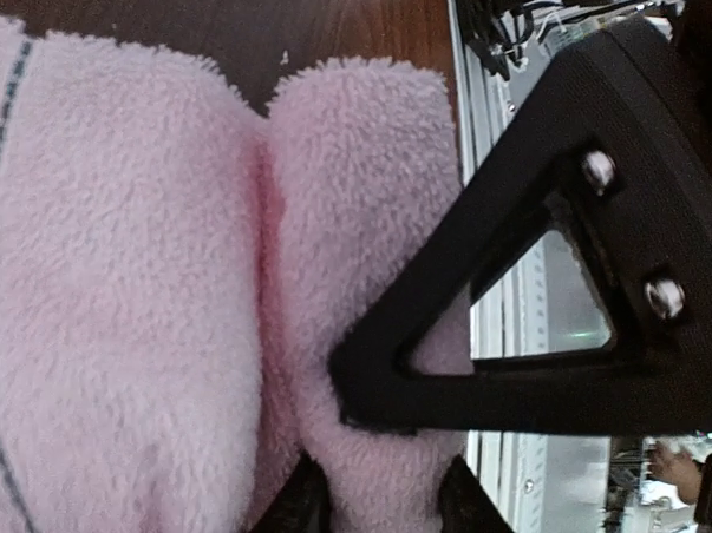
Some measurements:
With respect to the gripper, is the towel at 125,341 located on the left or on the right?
To reach the towel at 125,341, the hand has to go left.
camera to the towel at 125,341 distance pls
From the lens, the towel at 125,341 is about 58 millimeters away.
